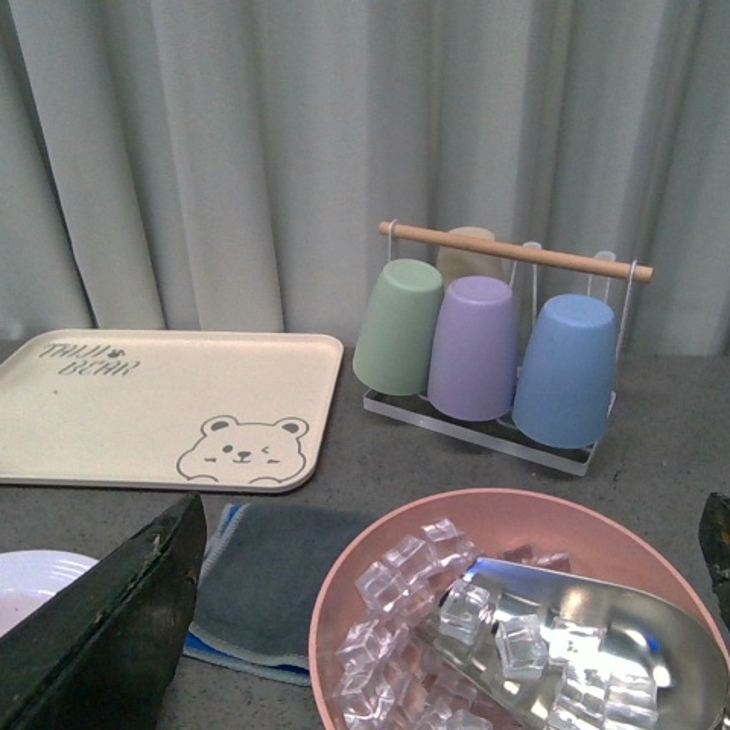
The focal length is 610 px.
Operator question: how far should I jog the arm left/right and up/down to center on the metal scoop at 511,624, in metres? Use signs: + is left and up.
(-0.055, -0.200)
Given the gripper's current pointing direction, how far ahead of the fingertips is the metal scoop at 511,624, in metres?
0.130
